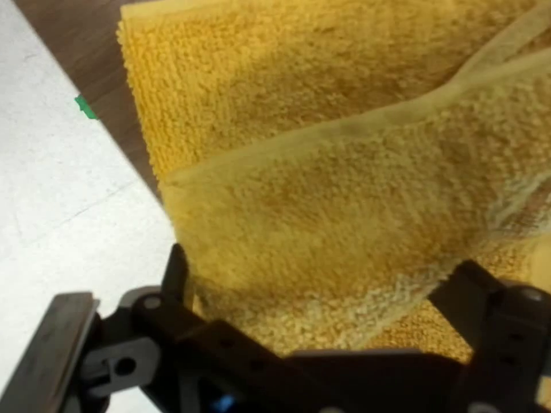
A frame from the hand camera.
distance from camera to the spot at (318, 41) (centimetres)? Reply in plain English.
The spot at (318, 41) has a depth from the camera of 13.6 centimetres.
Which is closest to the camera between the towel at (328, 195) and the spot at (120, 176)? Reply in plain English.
Between the towel at (328, 195) and the spot at (120, 176), the one closer to the camera is the towel at (328, 195).
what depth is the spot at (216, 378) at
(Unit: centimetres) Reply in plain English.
From the lens, the spot at (216, 378) is about 8.5 centimetres away.
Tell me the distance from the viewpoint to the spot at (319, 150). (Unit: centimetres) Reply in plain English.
The camera is separated from the spot at (319, 150) by 13.9 centimetres.
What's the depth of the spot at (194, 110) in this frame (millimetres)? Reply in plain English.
The spot at (194, 110) has a depth from the camera of 140 millimetres.
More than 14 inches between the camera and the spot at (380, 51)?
No
